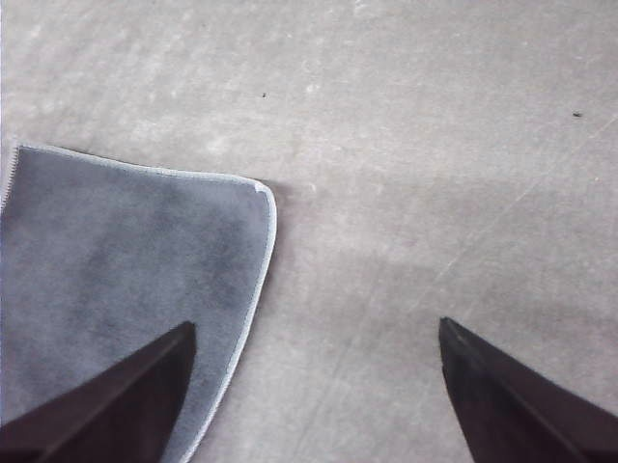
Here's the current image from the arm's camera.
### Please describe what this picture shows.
The picture shows a dark grey cloth with pale stitched edges lying on a scuffed grey surface, with two dark gripper fingers visible at the bottom.

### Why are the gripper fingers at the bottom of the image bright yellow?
The gripper fingers are not bright yellow; they are dark, close to black.

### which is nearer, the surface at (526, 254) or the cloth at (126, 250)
The surface at (526, 254).

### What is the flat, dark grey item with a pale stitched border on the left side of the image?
It is a piece of cloth.

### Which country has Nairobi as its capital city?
Nairobi is the capital city of Kenya.

